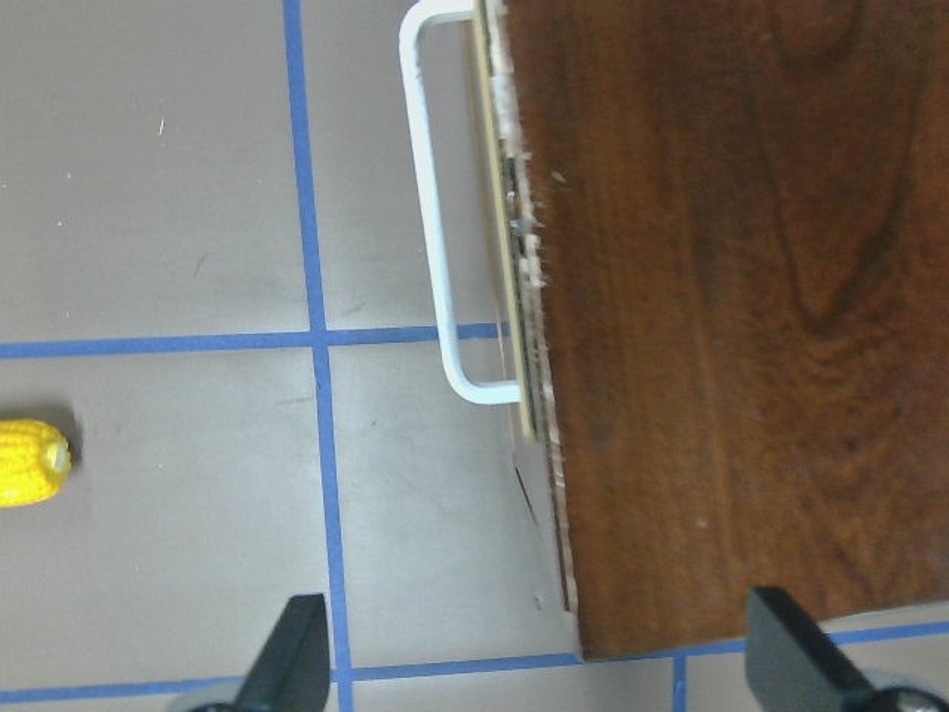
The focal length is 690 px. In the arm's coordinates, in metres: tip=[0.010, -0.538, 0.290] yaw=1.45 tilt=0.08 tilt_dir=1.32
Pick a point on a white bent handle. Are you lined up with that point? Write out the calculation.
White bent handle: at (501, 392)
Spot straight below the gripper: (466, 390)
Offset right in the image: about 0.007 m
Offset up in the image: about 0.027 m
Image right, in the arm's axes = (cos(yaw), sin(yaw)) = (cos(1.45), sin(1.45)) = (0.121, 0.993)
Image up, in the arm's axes = (-sin(yaw), cos(yaw)) = (-0.993, 0.121)
Move = offset right * image right + offset up * image up = 0.007 * (0.121, 0.993) + 0.027 * (-0.993, 0.121) = (-0.026, 0.010) m
Target = tip + move = (0.010, -0.538) + (-0.026, 0.010) = (-0.016, -0.528) m
Distance to move = sqrt((-0.026)^2 + 0.010^2) = 0.028 m
Lined up (within 0.02 m)? 0.028 >= 0.02, so no
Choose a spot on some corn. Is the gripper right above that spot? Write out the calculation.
Corn: at (34, 448)
Spot straight below the gripper: (466, 390)
Offset right in the image: about -0.260 m
Offset up in the image: about -0.022 m
Image right, in the arm's axes = (cos(yaw), sin(yaw)) = (cos(1.45), sin(1.45)) = (0.121, 0.993)
Image up, in the arm's axes = (-sin(yaw), cos(yaw)) = (-0.993, 0.121)
Move = offset right * image right + offset up * image up = -0.260 * (0.121, 0.993) + (-0.022) * (-0.993, 0.121) = (-0.010, -0.261) m
Target = tip + move = (0.010, -0.538) + (-0.010, -0.261) = (0.000, -0.799) m
Distance to move = sqrt((-0.010)^2 + (-0.261)^2) = 0.261 m
Lined up (within 0.02 m)? 0.261 >= 0.02, so no
